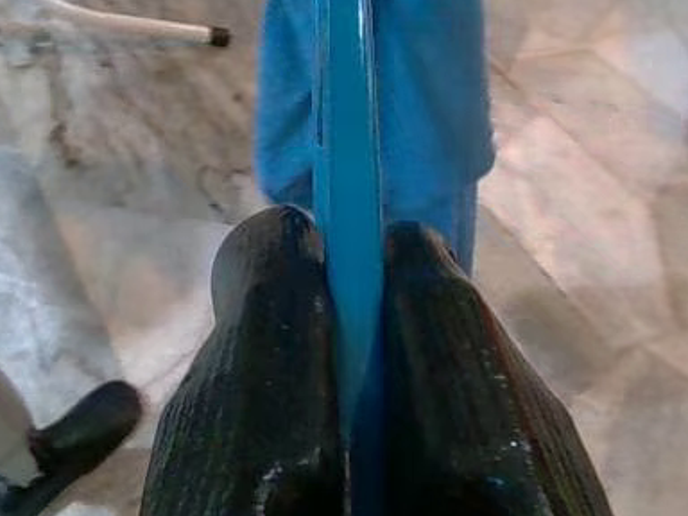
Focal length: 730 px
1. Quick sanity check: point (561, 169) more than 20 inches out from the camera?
yes
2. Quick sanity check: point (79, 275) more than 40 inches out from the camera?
no
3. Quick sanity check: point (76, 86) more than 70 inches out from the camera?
no
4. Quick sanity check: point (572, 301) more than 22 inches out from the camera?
yes
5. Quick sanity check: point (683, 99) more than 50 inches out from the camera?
no
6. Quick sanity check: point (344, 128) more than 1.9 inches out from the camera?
yes
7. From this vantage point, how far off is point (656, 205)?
about 32.7 inches
